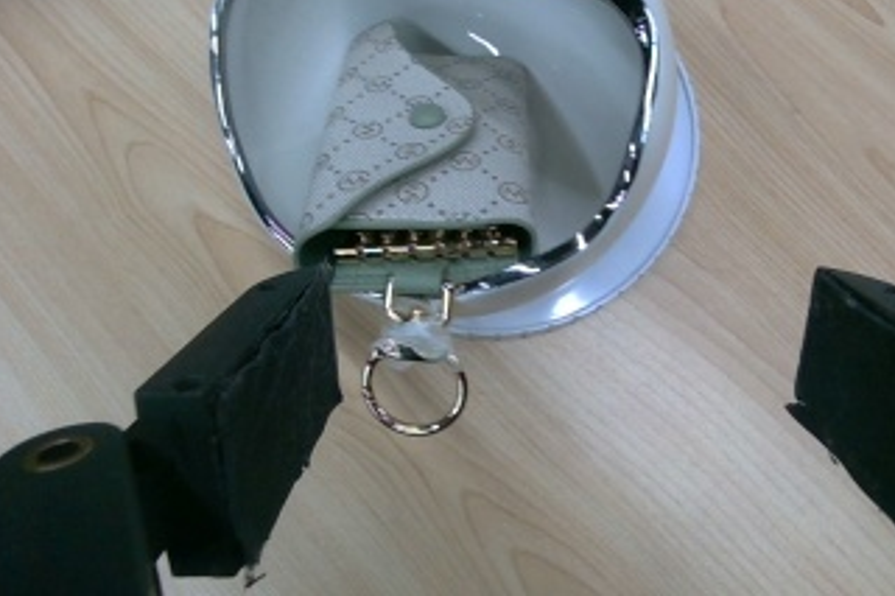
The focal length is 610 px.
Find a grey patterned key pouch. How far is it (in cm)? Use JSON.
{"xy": [418, 211], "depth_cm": 16.0}
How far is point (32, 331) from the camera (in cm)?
23.5
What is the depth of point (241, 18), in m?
0.180
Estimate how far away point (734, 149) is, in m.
0.262
